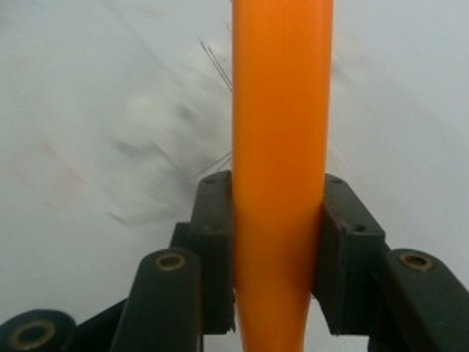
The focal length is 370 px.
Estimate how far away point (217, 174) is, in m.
0.116
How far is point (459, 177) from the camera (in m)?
0.218
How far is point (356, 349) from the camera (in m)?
0.183
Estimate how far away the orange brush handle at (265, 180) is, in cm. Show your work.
Actual size ≈ 2.1 cm
Opposite edges: (232, 179), (323, 183)
Apparent size = √((323 − 232)² + (183 − 179)²) = 91 px
Distance from the camera = focal length × actual size ÷ apparent size = 370 × 2.1 ÷ 91 = 8.5 cm
